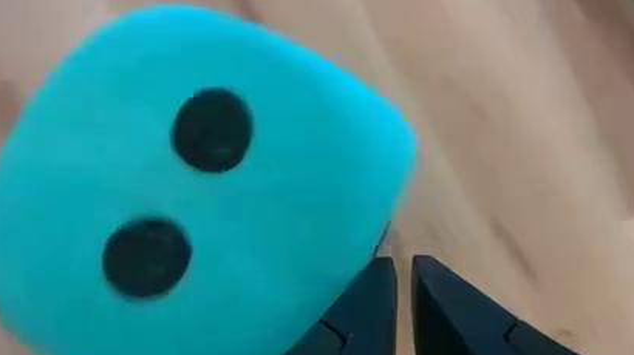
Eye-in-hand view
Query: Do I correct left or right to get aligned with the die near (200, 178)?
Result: left
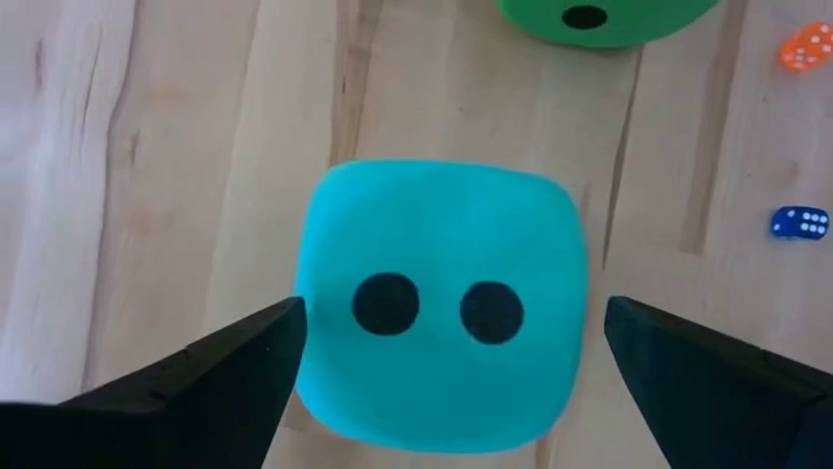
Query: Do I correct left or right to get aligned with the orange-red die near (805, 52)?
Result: right
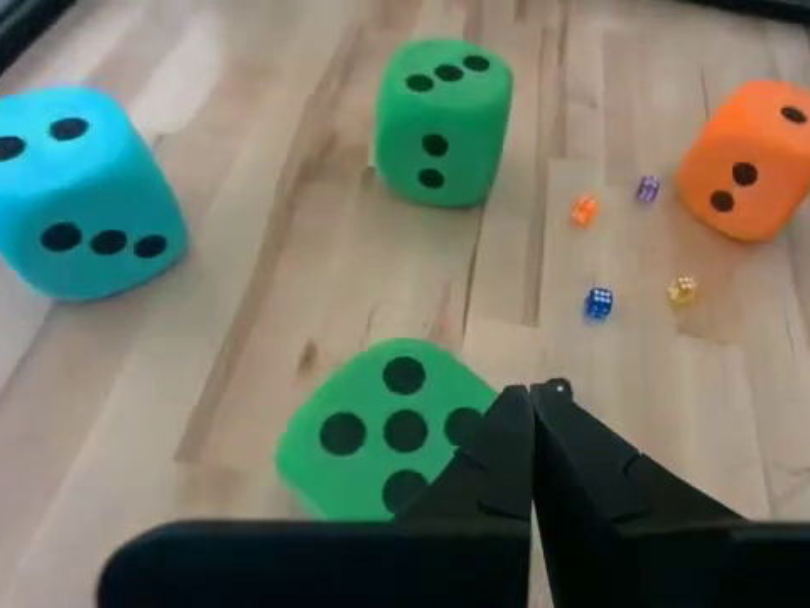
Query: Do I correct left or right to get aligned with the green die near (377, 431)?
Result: left
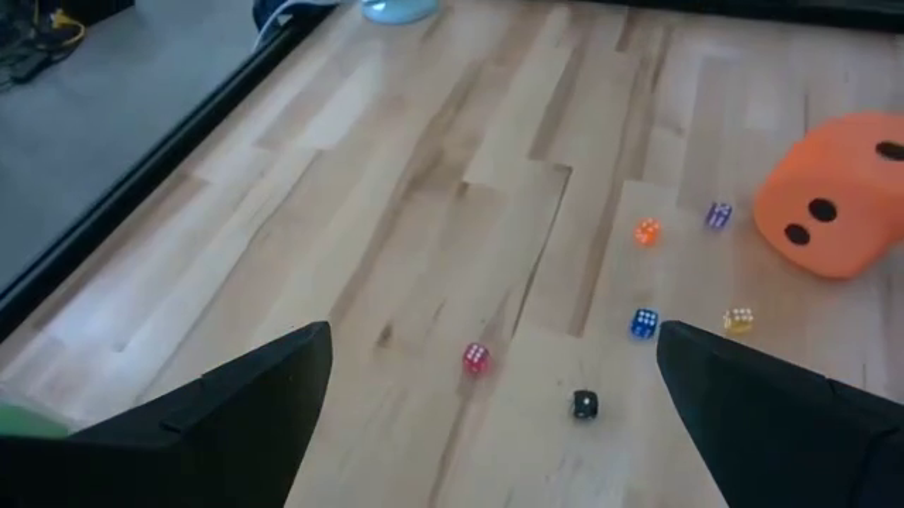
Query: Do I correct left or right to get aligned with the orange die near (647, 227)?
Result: right
